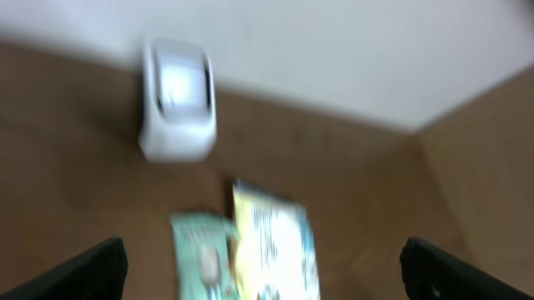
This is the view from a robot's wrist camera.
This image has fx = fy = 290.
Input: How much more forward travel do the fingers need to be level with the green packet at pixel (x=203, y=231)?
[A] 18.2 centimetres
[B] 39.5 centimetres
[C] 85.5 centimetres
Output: A
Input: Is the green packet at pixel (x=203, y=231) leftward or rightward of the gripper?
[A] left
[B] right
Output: A
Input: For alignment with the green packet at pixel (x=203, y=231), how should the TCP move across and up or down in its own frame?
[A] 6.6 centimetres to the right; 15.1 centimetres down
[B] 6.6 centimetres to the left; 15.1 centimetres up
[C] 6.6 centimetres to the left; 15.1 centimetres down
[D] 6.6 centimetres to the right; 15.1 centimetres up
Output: C
